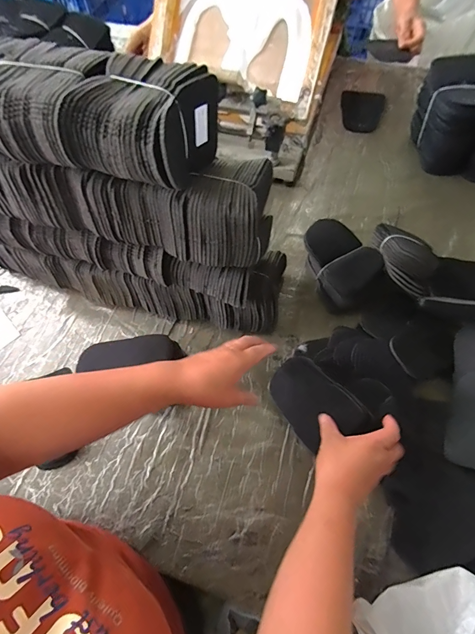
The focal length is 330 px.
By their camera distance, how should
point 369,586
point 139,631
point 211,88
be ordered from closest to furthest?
point 139,631
point 211,88
point 369,586

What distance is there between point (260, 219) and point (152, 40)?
1.673ft

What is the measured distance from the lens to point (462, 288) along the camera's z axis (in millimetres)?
574

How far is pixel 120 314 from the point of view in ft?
2.05

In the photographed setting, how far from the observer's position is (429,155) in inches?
28.31

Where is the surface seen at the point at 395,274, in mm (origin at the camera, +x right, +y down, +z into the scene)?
(254, -67, 542)

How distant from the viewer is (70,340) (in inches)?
23.59

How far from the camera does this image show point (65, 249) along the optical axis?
0.52 metres

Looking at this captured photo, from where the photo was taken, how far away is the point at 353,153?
774 mm

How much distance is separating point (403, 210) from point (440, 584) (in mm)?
614

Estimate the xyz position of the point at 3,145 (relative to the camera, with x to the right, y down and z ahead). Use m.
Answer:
(-0.254, -0.185, 0.354)

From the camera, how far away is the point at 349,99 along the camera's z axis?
83.9 centimetres

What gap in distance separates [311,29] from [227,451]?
78.6 cm

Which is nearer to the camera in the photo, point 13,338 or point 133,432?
point 133,432

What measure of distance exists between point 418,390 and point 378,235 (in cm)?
27.5

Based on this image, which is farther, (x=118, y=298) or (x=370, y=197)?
(x=370, y=197)

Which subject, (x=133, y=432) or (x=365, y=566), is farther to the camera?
(x=133, y=432)

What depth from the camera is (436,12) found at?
3.550 ft

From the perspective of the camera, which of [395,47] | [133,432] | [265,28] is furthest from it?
[395,47]

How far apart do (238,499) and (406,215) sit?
0.61m

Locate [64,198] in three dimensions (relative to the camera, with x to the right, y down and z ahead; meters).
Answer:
(-0.226, -0.154, 0.429)

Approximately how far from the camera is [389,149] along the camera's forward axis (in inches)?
30.61

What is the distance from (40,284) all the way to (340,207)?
63.4 centimetres
